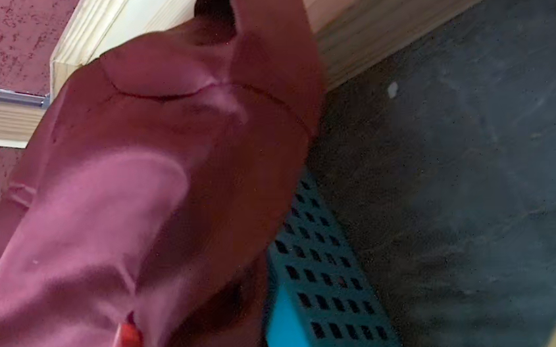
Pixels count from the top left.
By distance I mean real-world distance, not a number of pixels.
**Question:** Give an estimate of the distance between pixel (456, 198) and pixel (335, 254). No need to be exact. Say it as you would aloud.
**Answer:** Six centimetres.

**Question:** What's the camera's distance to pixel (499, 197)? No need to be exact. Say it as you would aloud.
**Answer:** Twenty-two centimetres.

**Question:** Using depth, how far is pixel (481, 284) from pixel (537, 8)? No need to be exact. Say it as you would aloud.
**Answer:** Ten centimetres.

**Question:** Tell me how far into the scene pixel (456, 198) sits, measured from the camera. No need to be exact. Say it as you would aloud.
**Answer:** Twenty-three centimetres.

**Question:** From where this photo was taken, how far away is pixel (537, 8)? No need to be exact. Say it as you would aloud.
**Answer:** Twenty-one centimetres.

